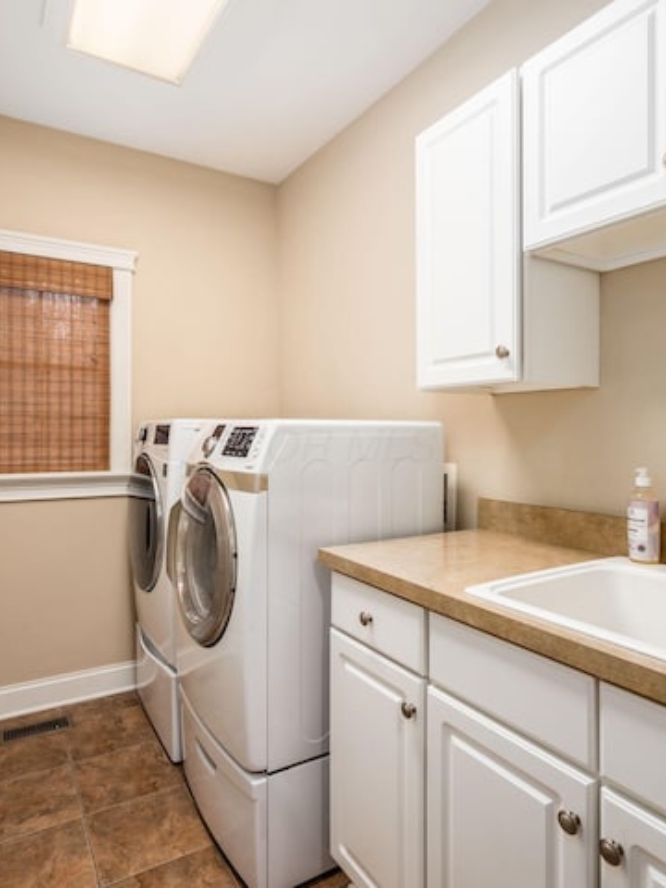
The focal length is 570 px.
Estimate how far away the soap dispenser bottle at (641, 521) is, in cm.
139.2
